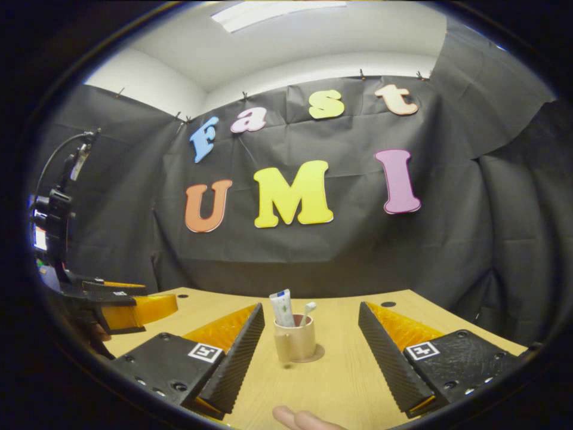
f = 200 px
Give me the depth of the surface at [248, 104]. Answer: The distance from the camera to the surface at [248, 104] is 114.1 cm.
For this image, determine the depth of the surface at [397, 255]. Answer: The surface at [397, 255] sits 62.9 cm from the camera.
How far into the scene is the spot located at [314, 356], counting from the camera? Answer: The spot located at [314, 356] is at a depth of 29.3 cm.
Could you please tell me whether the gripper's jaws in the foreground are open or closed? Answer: The gripper's jaws are open.
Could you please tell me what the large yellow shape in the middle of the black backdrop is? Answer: A letter M
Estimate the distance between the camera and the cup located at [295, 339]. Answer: The distance between the lens and the cup located at [295, 339] is 27.2 cm.
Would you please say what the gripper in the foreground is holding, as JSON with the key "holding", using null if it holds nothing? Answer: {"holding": null}
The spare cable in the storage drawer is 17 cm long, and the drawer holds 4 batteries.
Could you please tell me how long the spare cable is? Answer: 17 cm
